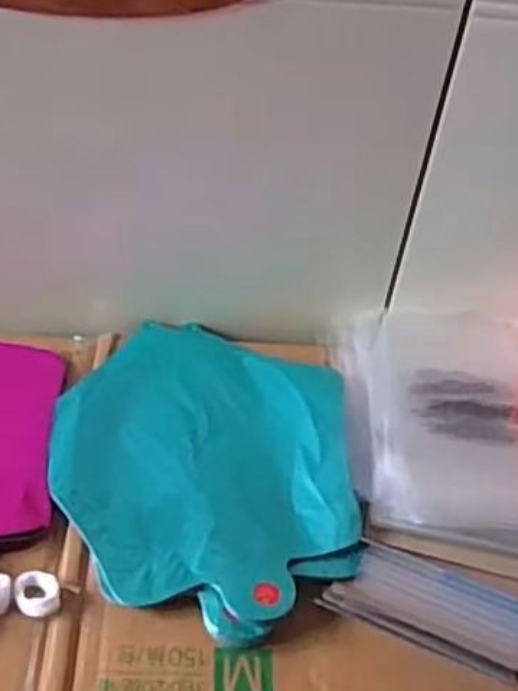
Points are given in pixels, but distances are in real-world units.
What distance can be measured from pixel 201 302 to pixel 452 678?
0.359 meters

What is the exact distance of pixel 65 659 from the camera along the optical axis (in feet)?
1.575

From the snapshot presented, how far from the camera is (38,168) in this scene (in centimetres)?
66.0

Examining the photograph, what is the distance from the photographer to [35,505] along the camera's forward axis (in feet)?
1.807

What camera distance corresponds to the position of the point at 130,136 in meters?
0.698

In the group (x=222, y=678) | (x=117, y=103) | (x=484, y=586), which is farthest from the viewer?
(x=117, y=103)

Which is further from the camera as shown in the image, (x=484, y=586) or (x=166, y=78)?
(x=166, y=78)

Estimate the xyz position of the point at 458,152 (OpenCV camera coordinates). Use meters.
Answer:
(0.156, -0.153, 0.669)

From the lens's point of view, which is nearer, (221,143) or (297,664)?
(297,664)

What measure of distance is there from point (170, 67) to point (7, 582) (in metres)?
0.440

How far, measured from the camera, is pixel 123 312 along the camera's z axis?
69.5cm

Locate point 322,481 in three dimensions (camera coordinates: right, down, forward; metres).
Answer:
(0.042, 0.091, 0.568)

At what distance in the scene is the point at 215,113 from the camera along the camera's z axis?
2.368ft

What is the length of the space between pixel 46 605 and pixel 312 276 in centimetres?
36.1

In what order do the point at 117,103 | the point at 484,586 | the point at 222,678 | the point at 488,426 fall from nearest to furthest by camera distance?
the point at 222,678
the point at 484,586
the point at 488,426
the point at 117,103

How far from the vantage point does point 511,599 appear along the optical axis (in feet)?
1.738

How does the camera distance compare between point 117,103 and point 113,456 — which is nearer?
point 113,456

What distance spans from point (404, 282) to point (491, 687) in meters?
0.322

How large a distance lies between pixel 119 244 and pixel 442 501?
33.0 cm

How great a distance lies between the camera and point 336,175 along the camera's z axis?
2.420 ft

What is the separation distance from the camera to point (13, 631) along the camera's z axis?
0.488 m

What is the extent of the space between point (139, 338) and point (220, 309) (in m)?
0.076

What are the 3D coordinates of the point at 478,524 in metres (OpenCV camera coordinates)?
(0.144, 0.117, 0.557)
